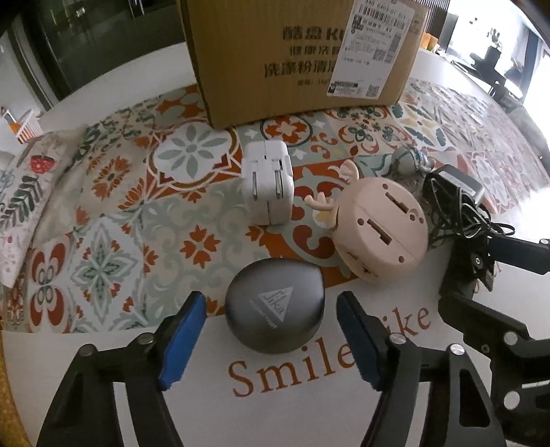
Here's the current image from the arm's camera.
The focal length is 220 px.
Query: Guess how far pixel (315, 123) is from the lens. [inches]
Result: Roughly 8.3 inches.
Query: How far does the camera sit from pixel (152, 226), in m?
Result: About 0.159 metres.
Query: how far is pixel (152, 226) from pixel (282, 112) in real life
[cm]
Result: Roughly 16.1 centimetres.
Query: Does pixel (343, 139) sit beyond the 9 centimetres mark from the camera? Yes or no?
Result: yes
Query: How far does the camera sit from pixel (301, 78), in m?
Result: Maybe 0.173 metres.
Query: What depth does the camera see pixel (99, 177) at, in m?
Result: About 0.184 metres from the camera.
